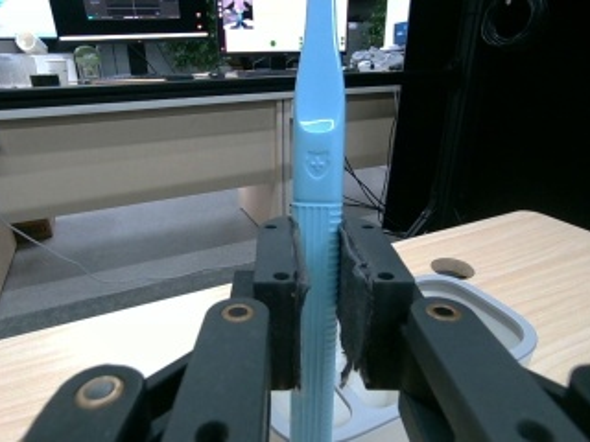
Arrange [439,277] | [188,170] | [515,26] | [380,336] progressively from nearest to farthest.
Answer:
[380,336] < [439,277] < [515,26] < [188,170]

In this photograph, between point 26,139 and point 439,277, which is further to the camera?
point 26,139

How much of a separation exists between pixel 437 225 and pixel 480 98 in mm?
475

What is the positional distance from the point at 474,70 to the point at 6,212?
1.632 m

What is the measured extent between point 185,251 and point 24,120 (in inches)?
33.49

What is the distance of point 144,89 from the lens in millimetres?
937

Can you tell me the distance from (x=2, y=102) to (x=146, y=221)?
1.346 meters

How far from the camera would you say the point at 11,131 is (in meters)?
1.236

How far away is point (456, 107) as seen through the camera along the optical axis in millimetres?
1366

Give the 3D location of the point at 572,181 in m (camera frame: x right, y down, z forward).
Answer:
(0.754, -0.108, 1.103)

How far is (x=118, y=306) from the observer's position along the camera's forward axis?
146.6 centimetres

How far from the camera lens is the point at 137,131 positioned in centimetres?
139.8

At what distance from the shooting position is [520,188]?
4.095 ft

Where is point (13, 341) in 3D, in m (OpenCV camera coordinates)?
(-0.262, 0.112, 0.360)

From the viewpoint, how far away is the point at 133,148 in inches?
55.73

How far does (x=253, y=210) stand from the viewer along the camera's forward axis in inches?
83.15

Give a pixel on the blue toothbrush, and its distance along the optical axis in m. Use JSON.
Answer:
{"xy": [314, 229], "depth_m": 0.097}

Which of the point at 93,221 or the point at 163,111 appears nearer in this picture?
the point at 163,111
